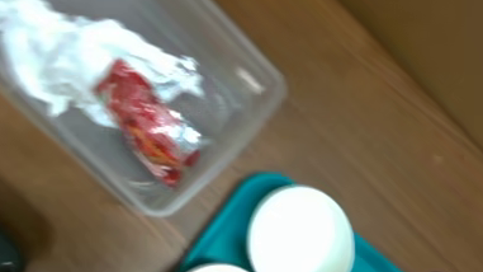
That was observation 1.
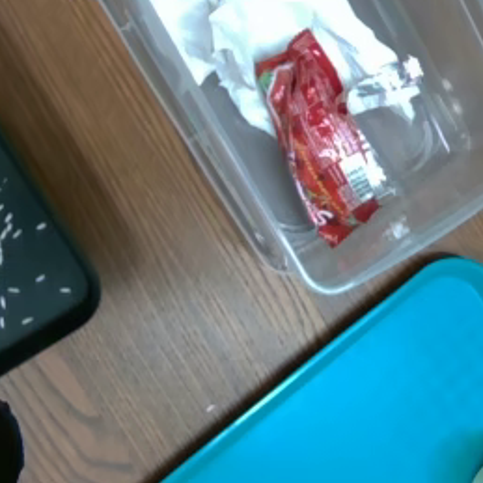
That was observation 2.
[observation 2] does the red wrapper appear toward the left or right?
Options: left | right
right
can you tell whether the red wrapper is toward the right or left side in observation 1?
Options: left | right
left
